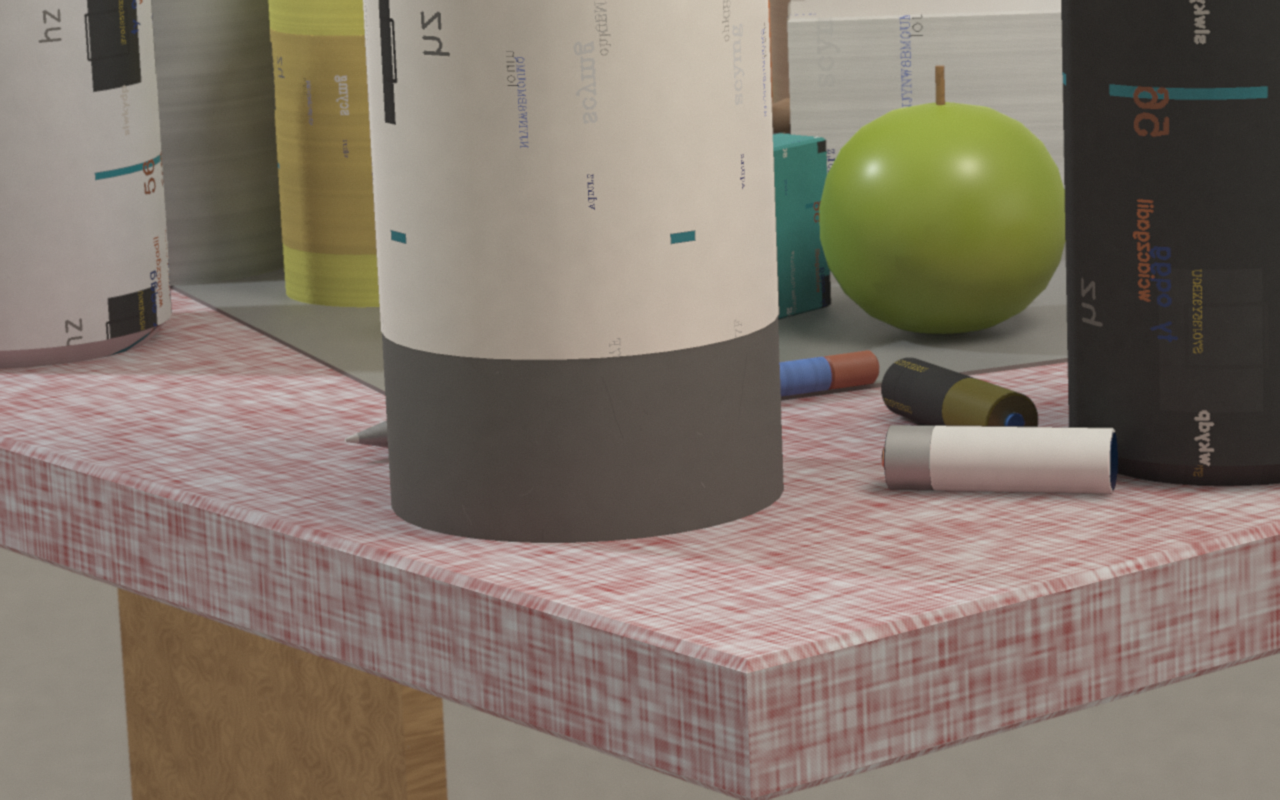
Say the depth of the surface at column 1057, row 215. About 40.8 inches
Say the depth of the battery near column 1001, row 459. About 34.5 inches
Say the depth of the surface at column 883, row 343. About 41.2 inches
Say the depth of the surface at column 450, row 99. About 33.1 inches
